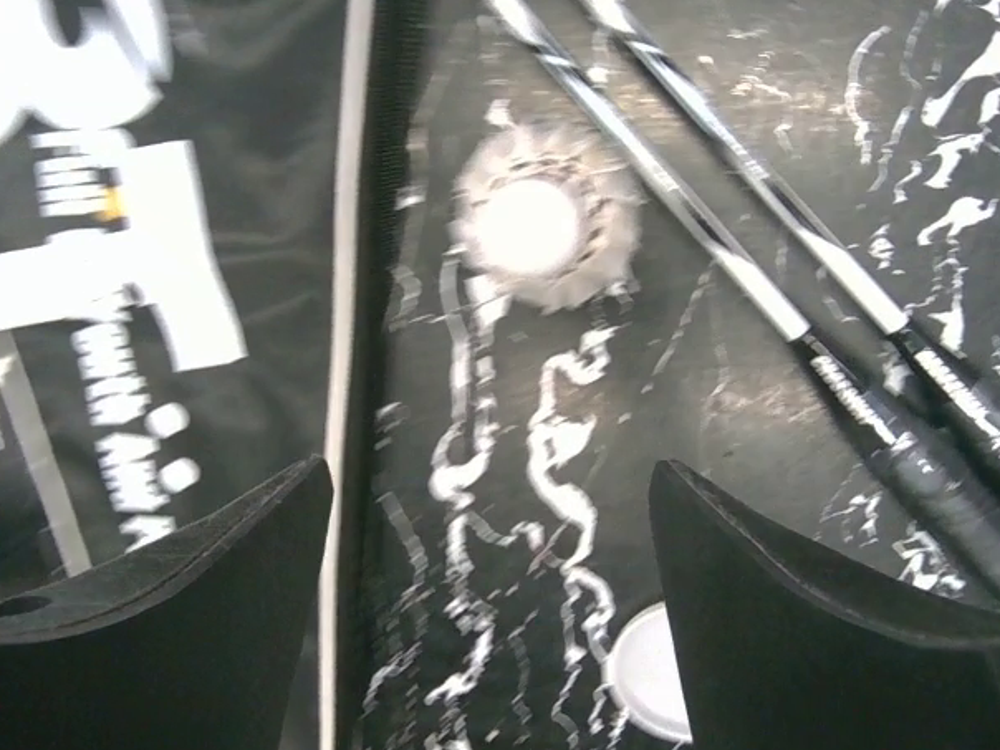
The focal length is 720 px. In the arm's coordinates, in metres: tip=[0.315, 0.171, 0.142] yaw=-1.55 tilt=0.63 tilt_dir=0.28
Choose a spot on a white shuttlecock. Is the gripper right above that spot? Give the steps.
White shuttlecock: at (545, 229)
Going straight down, the gripper lands at: (554, 356)
Error right in the image ≈ 0.006 m
Error up in the image ≈ 0.049 m
Image right, in the arm's axes = (cos(yaw), sin(yaw)) = (cos(-1.55), sin(-1.55)) = (0.021, -1.000)
Image up, in the arm's axes = (-sin(yaw), cos(yaw)) = (1.000, 0.021)
Move = error right × image right + error up × image up = 0.006 × (0.021, -1.000) + 0.049 × (1.000, 0.021) = (0.049, -0.005) m
Target = tip + move = (0.315, 0.171) + (0.049, -0.005) = (0.364, 0.166) m
Length of the move = √(0.049² + (-0.005)²) = 0.049 m
Lined up (within 0.02 m)? 0.049 ≥ 0.02, so no
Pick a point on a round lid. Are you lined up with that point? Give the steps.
Round lid: at (638, 671)
Going straight down, the gripper lands at: (554, 356)
Error right in the image ≈ 0.037 m
Error up in the image ≈ -0.135 m
Image right, in the arm's axes = (cos(yaw), sin(yaw)) = (cos(-1.55), sin(-1.55)) = (0.021, -1.000)
Image up, in the arm's axes = (-sin(yaw), cos(yaw)) = (1.000, 0.021)
Move = error right × image right + error up × image up = 0.037 × (0.021, -1.000) + (-0.135) × (1.000, 0.021) = (-0.134, -0.040) m
Target = tip + move = (0.315, 0.171) + (-0.134, -0.040) = (0.181, 0.131) m
Length of the move = √((-0.134)² + (-0.040)²) = 0.140 m
Lined up (within 0.02 m)? 0.140 ≥ 0.02, so no
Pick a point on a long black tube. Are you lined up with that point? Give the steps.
Long black tube: at (906, 456)
Going straight down, the gripper lands at: (554, 356)
Error right in the image ≈ 0.116 m
Error up in the image ≈ -0.022 m
Image right, in the arm's axes = (cos(yaw), sin(yaw)) = (cos(-1.55), sin(-1.55)) = (0.021, -1.000)
Image up, in the arm's axes = (-sin(yaw), cos(yaw)) = (1.000, 0.021)
Move = error right × image right + error up × image up = 0.116 × (0.021, -1.000) + (-0.022) × (1.000, 0.021) = (-0.020, -0.116) m
Target = tip + move = (0.315, 0.171) + (-0.020, -0.116) = (0.295, 0.055) m
Length of the move = √((-0.020)² + (-0.116)²) = 0.118 m
Lined up (within 0.02 m)? 0.118 ≥ 0.02, so no
